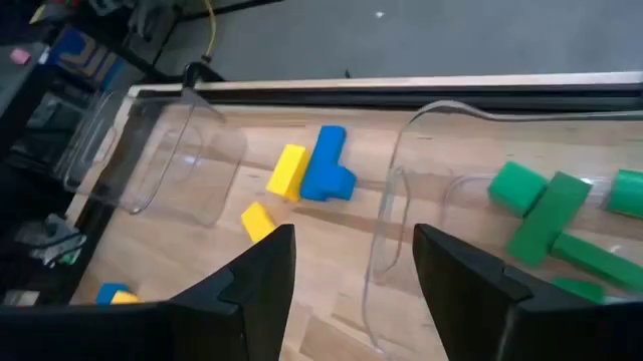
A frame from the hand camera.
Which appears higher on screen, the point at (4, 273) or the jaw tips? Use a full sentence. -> In the frame, the jaw tips appear higher than the point at (4, 273).
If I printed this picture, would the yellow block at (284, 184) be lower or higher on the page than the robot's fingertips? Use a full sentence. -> The yellow block at (284, 184) is higher in the picture.
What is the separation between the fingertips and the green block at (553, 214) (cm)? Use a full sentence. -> The straight-line distance between the gripper tips and the green block at (553, 214) is 20.6 cm.
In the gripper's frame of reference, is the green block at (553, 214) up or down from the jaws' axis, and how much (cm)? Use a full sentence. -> In the end effector's frame, the vertical correction needed to align with the green block at (553, 214) is 5.2 cm down.
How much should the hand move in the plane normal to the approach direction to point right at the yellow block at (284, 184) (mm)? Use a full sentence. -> To line the gripper up with the yellow block at (284, 184) in its own frame, it should move 61 mm left and 78 mm down.
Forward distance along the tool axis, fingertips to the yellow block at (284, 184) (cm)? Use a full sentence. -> To be level with the yellow block at (284, 184), the gripper must still advance 25.4 cm.
